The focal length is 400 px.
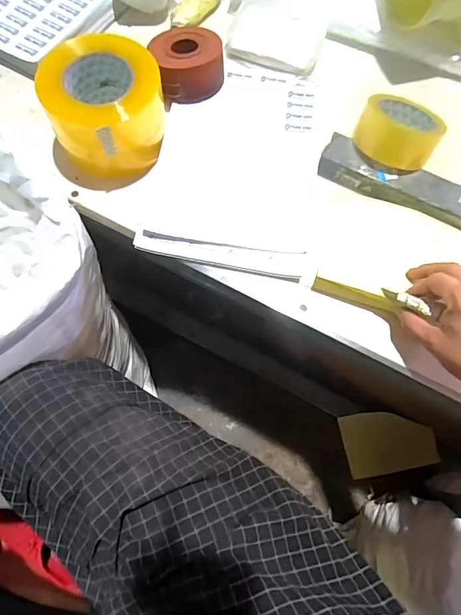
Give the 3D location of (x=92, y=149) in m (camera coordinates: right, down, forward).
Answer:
(-0.169, -0.192, 0.489)

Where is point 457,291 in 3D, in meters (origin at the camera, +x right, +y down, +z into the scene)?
(0.216, -0.015, 0.382)

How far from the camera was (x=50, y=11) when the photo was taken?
0.579 meters

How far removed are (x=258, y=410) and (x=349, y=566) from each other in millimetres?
483

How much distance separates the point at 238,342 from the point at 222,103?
564mm

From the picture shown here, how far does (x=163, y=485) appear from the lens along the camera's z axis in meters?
0.402

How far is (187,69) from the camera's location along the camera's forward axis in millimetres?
506

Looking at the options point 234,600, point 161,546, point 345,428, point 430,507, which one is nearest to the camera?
point 234,600

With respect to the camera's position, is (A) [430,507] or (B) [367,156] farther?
(A) [430,507]

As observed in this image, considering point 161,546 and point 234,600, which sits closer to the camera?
point 234,600

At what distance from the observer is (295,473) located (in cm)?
85.6

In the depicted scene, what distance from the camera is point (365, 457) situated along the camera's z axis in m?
0.858

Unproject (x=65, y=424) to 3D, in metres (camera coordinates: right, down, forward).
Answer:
(-0.172, 0.122, 0.419)

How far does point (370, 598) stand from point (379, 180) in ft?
1.502

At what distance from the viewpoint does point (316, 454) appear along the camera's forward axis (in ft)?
2.855

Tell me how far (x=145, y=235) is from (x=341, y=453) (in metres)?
0.660

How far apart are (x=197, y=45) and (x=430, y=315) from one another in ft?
1.469

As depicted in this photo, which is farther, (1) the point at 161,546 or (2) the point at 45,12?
(2) the point at 45,12

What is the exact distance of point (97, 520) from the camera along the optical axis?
0.387 metres

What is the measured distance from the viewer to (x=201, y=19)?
2.005 feet

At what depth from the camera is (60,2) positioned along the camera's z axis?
0.586 metres

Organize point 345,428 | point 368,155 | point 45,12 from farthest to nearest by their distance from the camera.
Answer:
point 345,428
point 45,12
point 368,155

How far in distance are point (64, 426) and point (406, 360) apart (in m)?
0.382
